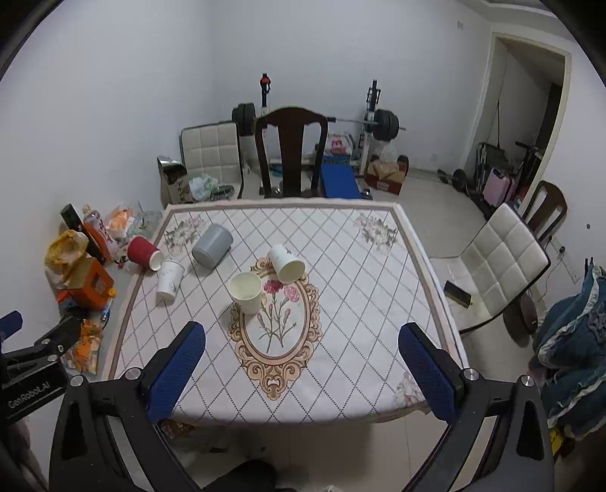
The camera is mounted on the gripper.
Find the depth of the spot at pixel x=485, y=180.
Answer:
2.121m
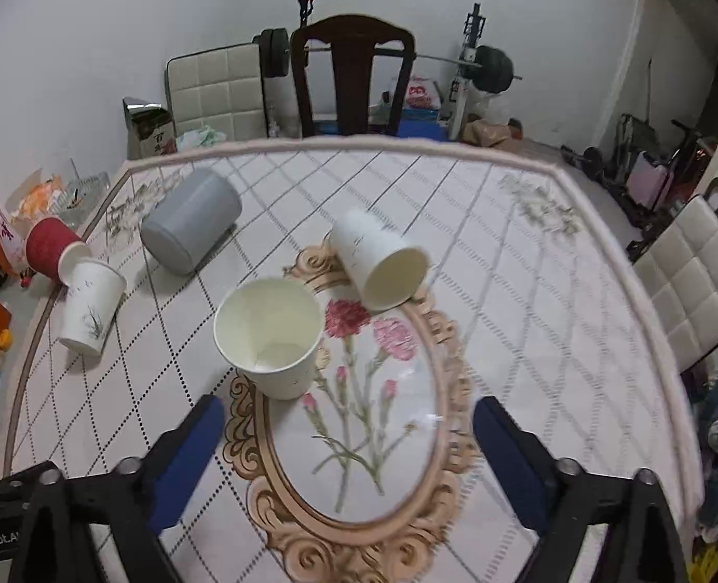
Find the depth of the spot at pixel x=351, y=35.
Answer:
0.819m
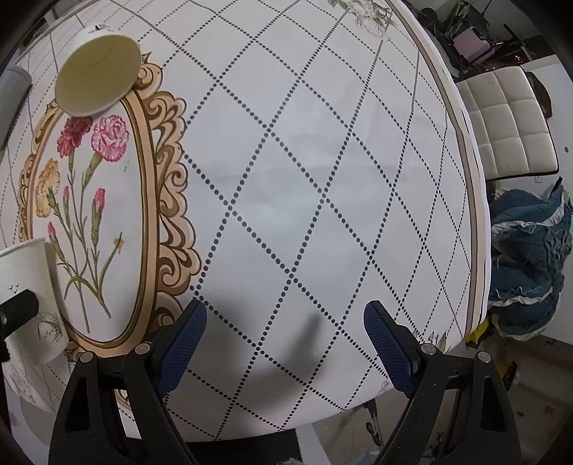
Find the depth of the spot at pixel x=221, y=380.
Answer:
0.154m
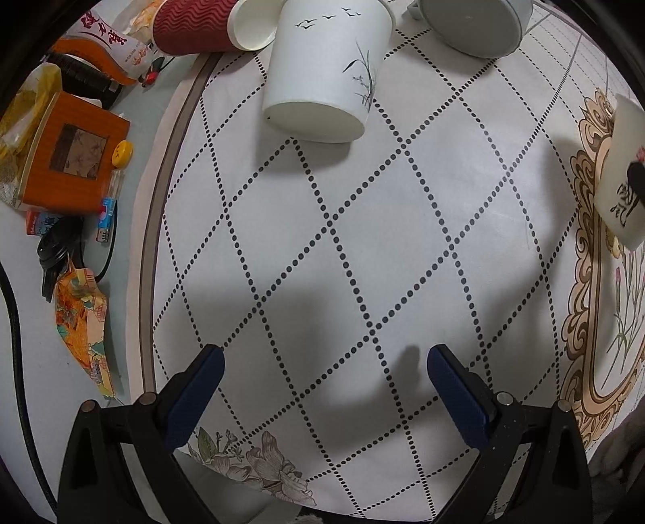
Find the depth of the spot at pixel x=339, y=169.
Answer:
0.132m
